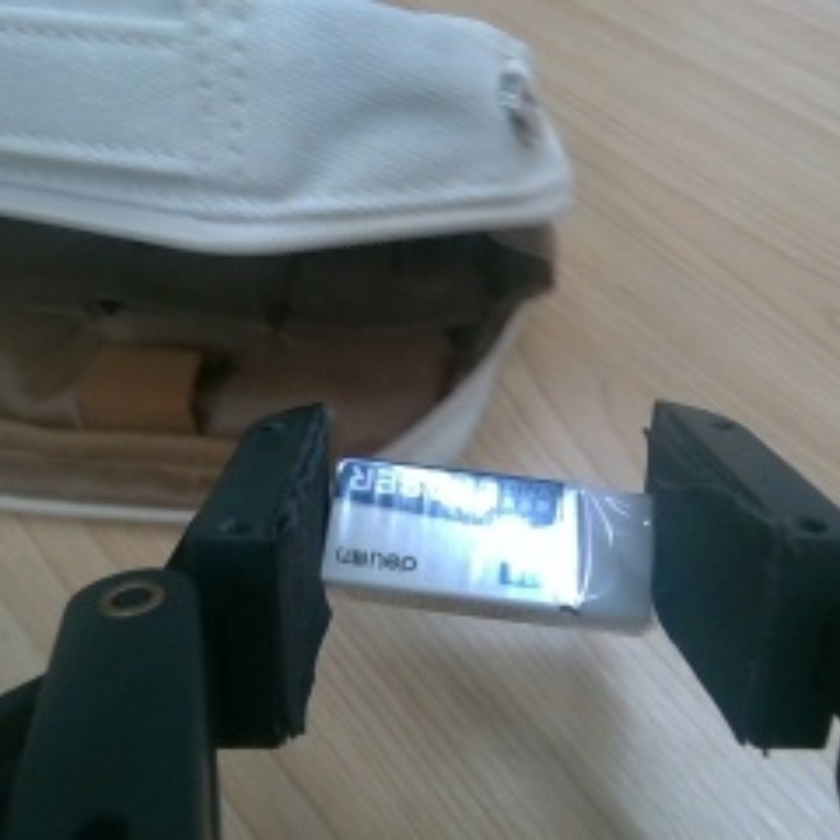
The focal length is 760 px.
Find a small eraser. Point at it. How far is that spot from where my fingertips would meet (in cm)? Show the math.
Where the fingertips would meet: at (482, 463), depth ~ 11.2 cm
Small eraser: at (453, 540), depth ~ 8.8 cm
Ahead = object depth - fingertip depth = 8.8 - 11.2 = -2.4 cm
Right of the fingertips ~ -0.5 cm
Down from the fingertips ~ 0.8 cm
Distance = sqrt(ahead**2 + right**2 + down**2) = sqrt((-2.4)**2 + (-0.5)**2 + 0.8**2) = 2.6 cm
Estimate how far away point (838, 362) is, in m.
0.171
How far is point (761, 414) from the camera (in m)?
0.166
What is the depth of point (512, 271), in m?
0.160
